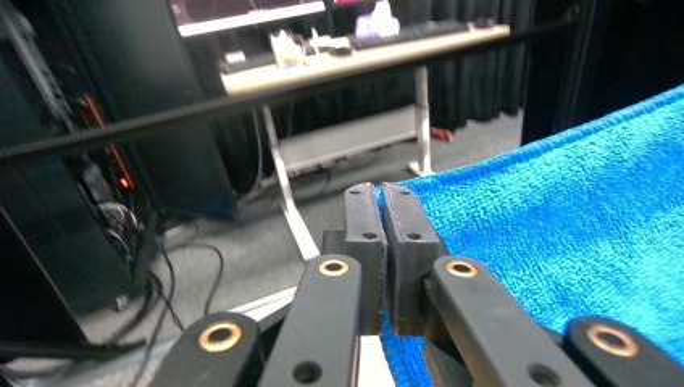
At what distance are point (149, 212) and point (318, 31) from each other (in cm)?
122.0

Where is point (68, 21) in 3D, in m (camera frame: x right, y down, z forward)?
(-1.061, -0.668, 1.347)

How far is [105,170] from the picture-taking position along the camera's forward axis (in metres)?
1.57

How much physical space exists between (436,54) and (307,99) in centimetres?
99.2

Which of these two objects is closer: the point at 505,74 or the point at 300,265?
the point at 300,265

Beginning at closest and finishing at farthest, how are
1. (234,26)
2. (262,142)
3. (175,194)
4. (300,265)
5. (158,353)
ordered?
(158,353) < (234,26) < (300,265) < (175,194) < (262,142)

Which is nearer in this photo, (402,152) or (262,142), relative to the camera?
(262,142)

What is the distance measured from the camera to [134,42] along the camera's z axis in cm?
127.3

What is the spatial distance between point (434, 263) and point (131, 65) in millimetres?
1608

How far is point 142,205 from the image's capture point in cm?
167.6

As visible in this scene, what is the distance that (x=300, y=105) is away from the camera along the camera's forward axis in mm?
1885

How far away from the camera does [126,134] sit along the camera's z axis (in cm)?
80.1

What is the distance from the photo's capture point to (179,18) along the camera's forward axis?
118.0 centimetres

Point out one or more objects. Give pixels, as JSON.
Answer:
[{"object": "towel", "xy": [565, 234]}]

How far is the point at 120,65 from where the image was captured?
1.38 metres

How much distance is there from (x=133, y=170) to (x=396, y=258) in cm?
187.7

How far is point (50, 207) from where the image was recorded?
42.33 inches

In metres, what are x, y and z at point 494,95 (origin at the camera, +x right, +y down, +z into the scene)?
(1.000, -0.646, 2.296)
